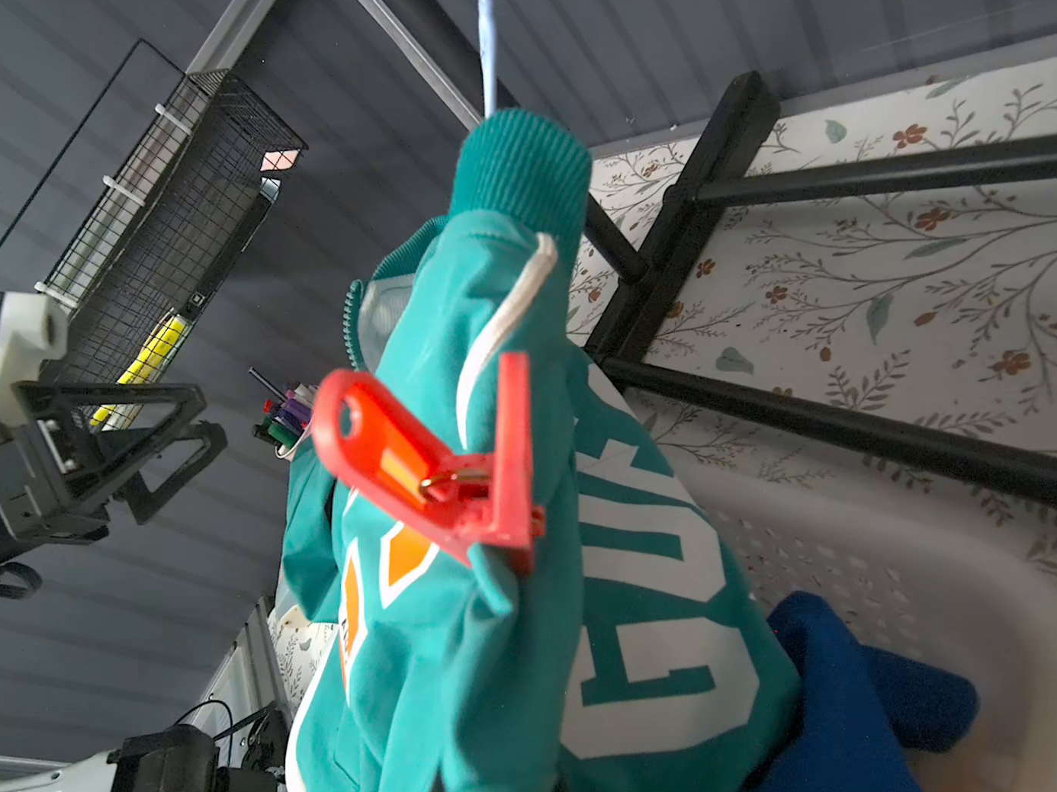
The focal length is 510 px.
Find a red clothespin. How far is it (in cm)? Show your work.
Pixel: (464, 499)
Endpoints: (344, 482), (532, 462)
Size in pixels = √((532 − 344)² + (482 − 462)²) = 189 px
Real size ≈ 2.7 cm
Distance = focal length × real size / size in pixels = 510 × 2.7 / 189 = 7.3 cm
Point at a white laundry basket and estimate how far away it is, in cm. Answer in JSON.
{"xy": [933, 594], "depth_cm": 16.5}
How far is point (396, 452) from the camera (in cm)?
7.6
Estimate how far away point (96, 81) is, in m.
0.527
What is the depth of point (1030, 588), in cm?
13.9
